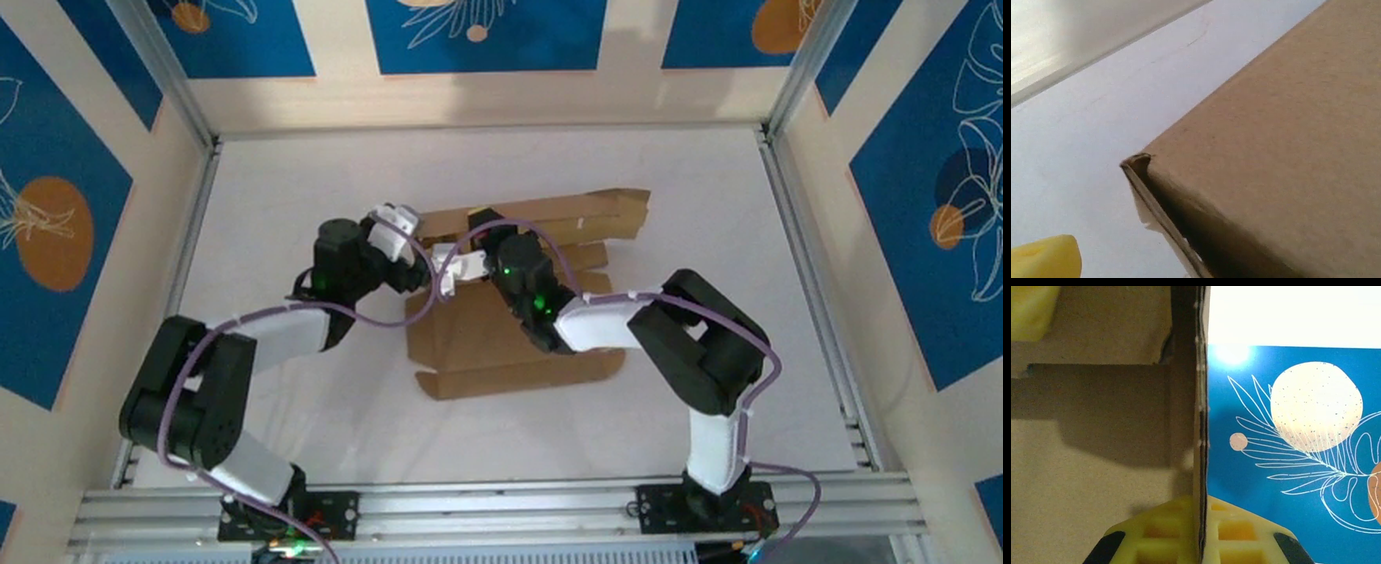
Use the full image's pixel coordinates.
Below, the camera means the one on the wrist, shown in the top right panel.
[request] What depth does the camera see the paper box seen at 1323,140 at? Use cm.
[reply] About 6.4 cm
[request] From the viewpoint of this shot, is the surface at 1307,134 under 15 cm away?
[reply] Yes
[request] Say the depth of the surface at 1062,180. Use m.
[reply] About 0.289 m
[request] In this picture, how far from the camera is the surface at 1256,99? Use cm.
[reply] About 7.6 cm
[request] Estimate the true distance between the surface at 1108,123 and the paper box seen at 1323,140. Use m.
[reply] About 0.288 m
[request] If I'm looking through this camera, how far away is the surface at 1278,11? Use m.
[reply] About 0.410 m
